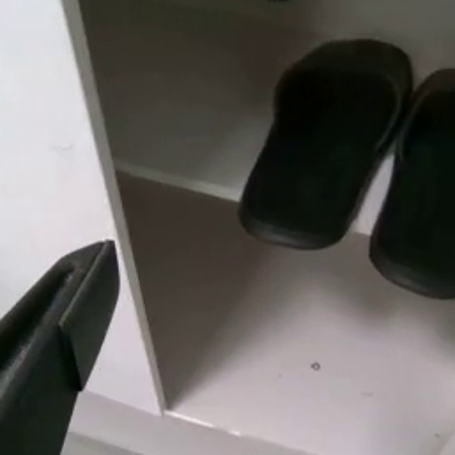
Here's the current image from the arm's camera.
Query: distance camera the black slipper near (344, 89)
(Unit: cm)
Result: About 41.6 cm.
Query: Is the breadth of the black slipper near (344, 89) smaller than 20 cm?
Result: Yes.
